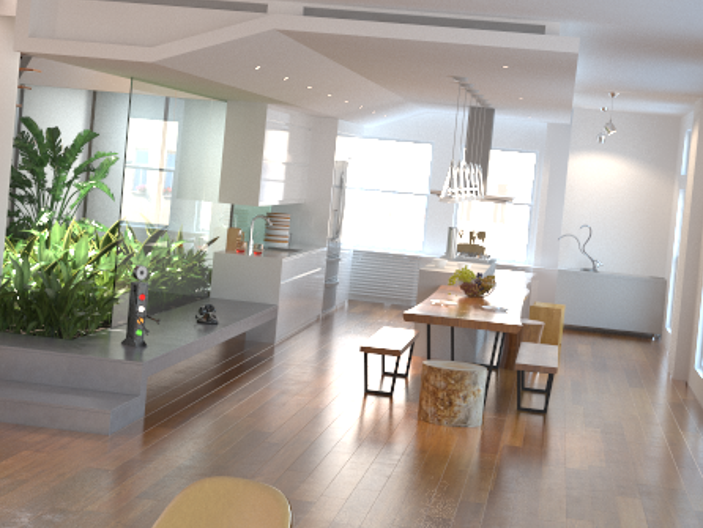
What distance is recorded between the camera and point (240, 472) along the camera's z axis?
784cm

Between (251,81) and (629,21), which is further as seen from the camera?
(251,81)

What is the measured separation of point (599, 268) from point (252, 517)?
13.4 meters

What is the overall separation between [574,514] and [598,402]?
407 centimetres

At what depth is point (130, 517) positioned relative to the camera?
21.9 ft

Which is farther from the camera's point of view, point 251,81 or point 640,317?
point 640,317

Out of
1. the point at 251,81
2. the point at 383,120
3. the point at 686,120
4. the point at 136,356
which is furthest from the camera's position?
the point at 383,120

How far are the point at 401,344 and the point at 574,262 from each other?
679 cm

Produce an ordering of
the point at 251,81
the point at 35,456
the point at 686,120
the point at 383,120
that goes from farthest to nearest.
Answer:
the point at 383,120, the point at 686,120, the point at 251,81, the point at 35,456

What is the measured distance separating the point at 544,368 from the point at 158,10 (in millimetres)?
4071

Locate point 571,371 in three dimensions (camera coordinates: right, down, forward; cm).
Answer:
(209, 102, 1333)

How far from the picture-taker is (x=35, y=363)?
30.0 ft

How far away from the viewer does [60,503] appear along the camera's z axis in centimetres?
681

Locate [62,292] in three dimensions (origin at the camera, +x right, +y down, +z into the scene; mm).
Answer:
(-2019, 197, 9776)

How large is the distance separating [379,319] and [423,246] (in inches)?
88.3

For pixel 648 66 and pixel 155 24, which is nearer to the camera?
pixel 155 24

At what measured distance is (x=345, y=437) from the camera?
9.10m

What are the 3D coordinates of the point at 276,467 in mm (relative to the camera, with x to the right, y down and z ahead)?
(-428, 1162, 8038)

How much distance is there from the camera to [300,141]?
49.3ft

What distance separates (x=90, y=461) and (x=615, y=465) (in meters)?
3.37

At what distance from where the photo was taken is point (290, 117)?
1439 centimetres

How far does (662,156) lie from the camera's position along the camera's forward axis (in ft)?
56.3

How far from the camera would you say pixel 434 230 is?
59.6 ft
